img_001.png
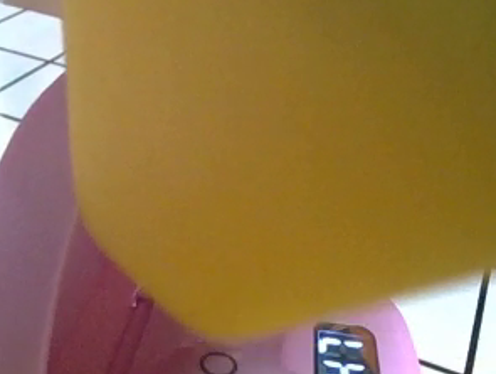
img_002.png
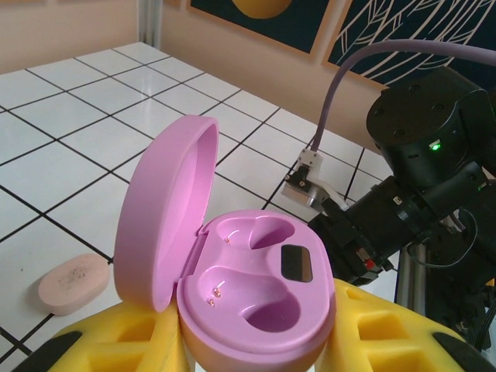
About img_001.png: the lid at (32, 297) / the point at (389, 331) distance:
54 mm
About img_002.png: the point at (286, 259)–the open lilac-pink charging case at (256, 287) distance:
13 mm
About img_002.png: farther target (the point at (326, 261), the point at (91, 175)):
The point at (91, 175)
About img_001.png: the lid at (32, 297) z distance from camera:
52 mm
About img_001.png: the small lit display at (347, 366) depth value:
83 mm
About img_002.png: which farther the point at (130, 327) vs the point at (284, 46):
The point at (284, 46)
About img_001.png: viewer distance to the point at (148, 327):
88 mm
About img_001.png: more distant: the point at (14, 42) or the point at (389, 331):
The point at (14, 42)
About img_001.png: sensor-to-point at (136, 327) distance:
87 mm
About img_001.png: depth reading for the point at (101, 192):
46 mm
